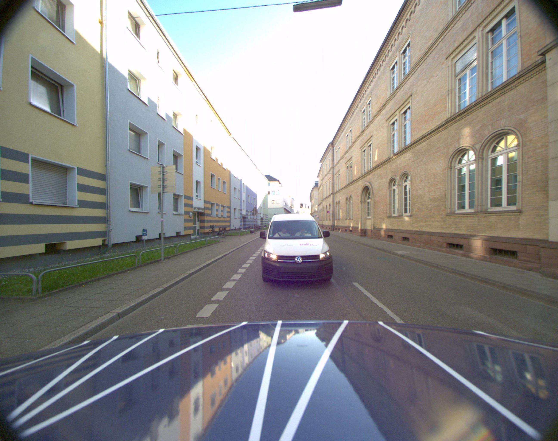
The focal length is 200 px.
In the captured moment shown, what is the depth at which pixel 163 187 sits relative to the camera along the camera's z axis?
278 inches

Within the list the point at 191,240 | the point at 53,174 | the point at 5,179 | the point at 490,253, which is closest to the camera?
the point at 5,179

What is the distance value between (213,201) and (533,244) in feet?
62.8

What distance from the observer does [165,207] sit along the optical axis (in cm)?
1158

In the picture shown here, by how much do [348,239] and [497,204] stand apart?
10.6 metres

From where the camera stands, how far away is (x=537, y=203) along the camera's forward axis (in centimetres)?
557

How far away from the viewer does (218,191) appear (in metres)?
20.1

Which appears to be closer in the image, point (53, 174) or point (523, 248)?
point (523, 248)

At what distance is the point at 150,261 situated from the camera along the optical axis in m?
7.36

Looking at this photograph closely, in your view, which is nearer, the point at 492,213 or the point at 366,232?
the point at 492,213

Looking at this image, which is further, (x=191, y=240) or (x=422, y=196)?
(x=191, y=240)

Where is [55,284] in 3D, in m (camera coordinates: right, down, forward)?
(-4.97, 1.38, 4.33)

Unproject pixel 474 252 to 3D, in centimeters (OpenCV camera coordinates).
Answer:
(735, 112, 742)

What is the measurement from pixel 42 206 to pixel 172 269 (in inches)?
166

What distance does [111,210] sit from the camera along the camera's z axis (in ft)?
26.6

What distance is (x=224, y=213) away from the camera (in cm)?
2281

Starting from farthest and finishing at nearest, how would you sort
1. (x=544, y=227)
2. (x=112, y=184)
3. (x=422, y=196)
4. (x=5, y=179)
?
1. (x=422, y=196)
2. (x=112, y=184)
3. (x=544, y=227)
4. (x=5, y=179)

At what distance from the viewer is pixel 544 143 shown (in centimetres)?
540

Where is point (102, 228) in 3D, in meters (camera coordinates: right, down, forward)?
(-6.95, 0.22, 7.66)

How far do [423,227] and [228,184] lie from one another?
767 inches

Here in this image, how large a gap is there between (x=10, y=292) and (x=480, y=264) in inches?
521

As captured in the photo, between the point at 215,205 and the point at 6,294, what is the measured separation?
15.7 metres

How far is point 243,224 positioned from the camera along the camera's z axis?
102 feet
